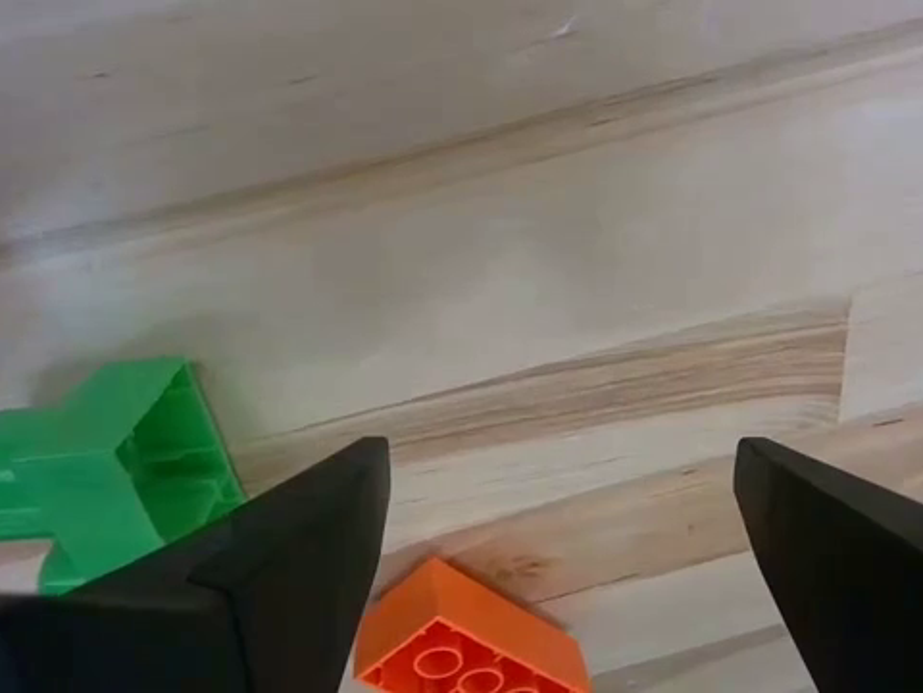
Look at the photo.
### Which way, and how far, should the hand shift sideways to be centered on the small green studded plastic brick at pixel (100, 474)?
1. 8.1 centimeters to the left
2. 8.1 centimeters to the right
1

